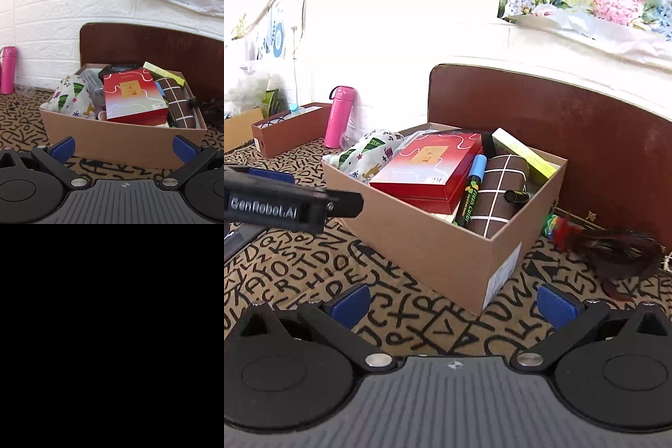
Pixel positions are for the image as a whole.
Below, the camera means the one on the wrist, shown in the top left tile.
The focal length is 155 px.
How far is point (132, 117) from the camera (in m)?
0.252
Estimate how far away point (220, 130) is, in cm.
38.9
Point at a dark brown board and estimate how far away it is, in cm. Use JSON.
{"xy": [191, 49], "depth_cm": 42.6}
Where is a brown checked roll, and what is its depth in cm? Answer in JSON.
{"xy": [178, 102], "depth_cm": 30.5}
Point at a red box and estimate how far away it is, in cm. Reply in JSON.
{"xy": [131, 94], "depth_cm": 28.7}
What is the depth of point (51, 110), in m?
0.265
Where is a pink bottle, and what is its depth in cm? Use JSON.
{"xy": [8, 70], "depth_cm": 49.1}
